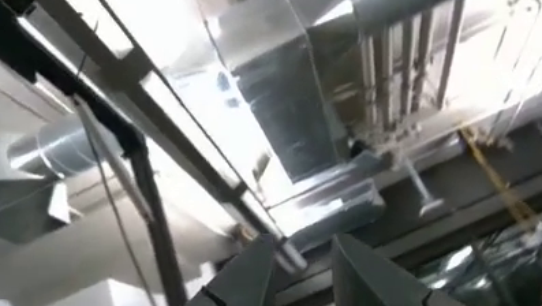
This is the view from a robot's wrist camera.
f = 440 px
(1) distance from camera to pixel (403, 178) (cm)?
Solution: roughly 493.6 centimetres
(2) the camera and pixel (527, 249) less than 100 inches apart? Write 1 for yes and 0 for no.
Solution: 0
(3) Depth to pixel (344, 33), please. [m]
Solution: roughly 2.274 metres
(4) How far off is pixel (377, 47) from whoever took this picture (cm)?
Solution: roughly 284.8 centimetres
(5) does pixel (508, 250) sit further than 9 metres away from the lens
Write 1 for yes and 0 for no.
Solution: 0
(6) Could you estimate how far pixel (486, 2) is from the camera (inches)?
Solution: roughly 112.4 inches
